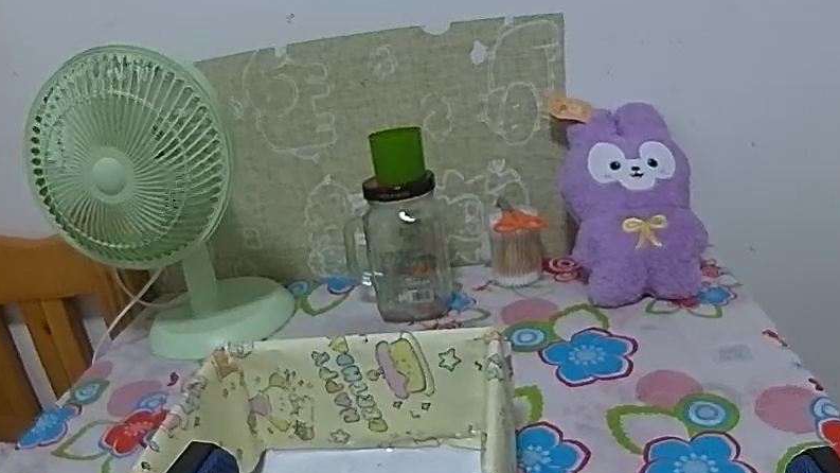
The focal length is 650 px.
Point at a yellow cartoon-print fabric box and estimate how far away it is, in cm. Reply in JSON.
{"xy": [435, 391], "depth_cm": 41.9}
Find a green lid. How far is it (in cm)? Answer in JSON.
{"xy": [399, 157], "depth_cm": 60.0}
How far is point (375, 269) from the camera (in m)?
0.628
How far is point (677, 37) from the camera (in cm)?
69.0
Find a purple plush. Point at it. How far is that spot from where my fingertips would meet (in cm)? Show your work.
Where the fingertips would meet: at (515, 444), depth ≈ 12.9 cm
Purple plush: at (623, 181), depth ≈ 64.0 cm
Forward = object depth − fingertip depth = 64.0 − 12.9 = 51.1 cm
Right of the fingertips ≈ 11.2 cm
Down from the fingertips ≈ -11.9 cm
Straight-line distance = √(forward² + right² + down²) = √(51.1² + 11.2² + (-11.9)²) = 53.6 cm
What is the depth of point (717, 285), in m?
0.659
